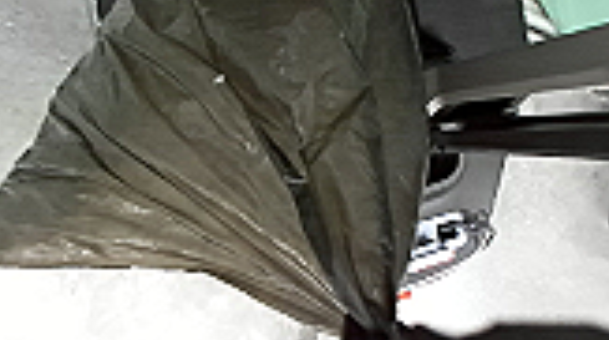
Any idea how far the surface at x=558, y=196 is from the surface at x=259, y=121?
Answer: 159.7 cm
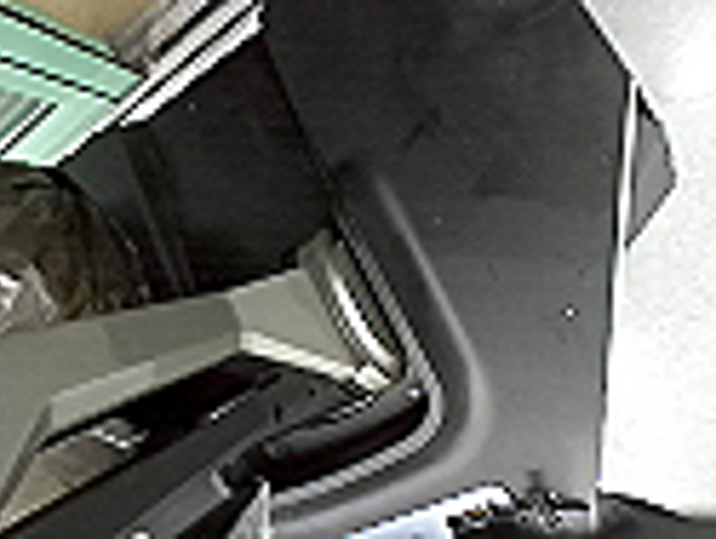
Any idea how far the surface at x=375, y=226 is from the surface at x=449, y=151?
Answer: 8.3 cm
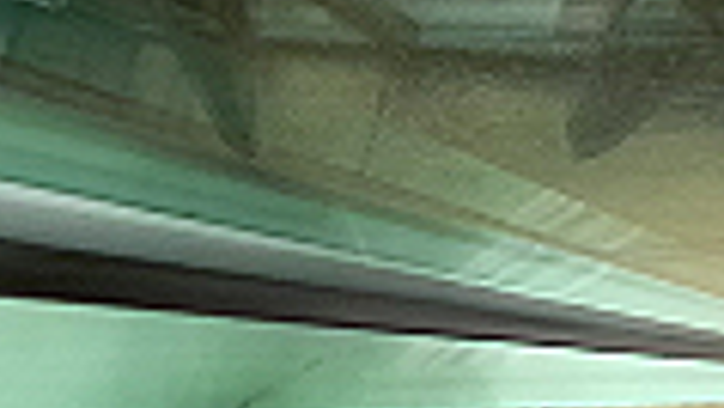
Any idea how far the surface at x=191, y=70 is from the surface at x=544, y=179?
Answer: 11.4 cm
